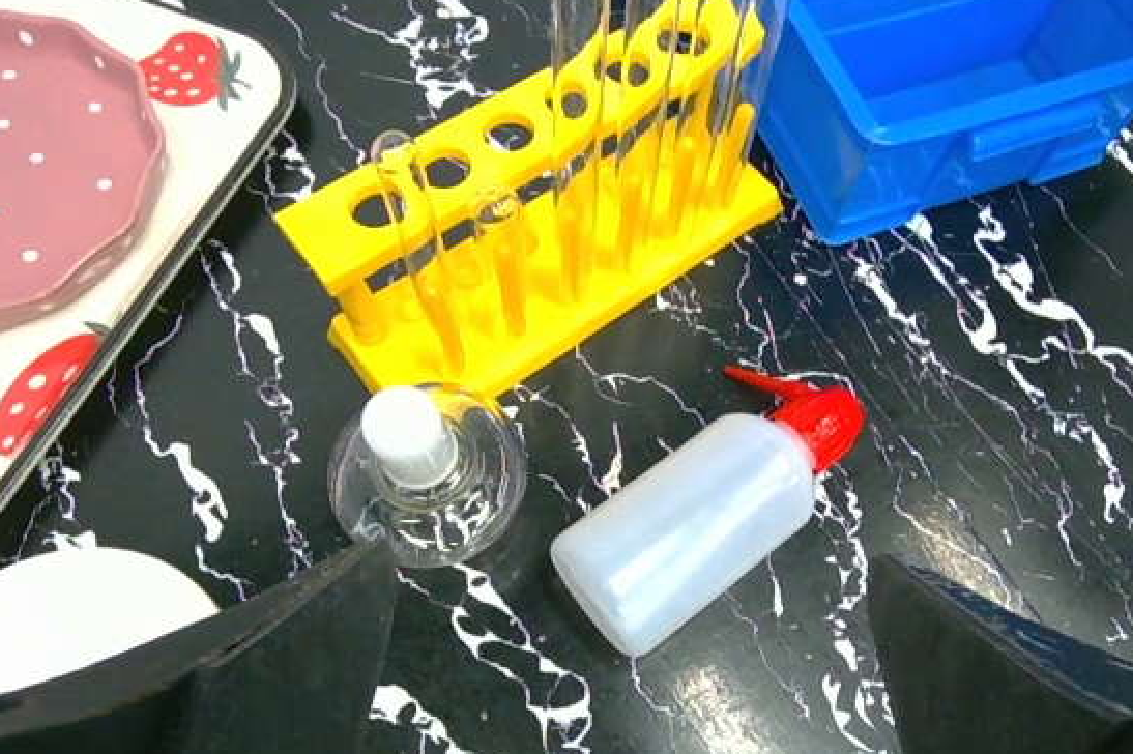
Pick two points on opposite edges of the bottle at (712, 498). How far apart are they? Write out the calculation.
Physical size: about 5.7 cm
Edge pixels: (670, 456), (767, 554)
Size in the image = sqrt((767 - 670)^2 + (554 - 456)^2) = 138 px
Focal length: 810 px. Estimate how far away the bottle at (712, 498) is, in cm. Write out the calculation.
Depth = focal length * physical size / size in the image = 810 * 5.7 / 138 = 33.5 cm
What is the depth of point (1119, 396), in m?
0.42
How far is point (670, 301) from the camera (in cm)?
41.7
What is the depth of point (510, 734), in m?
0.33
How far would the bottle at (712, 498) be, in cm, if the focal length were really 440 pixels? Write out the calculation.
Depth = focal length * physical size / size in the image = 440 * 5.7 / 138 = 18.2 cm
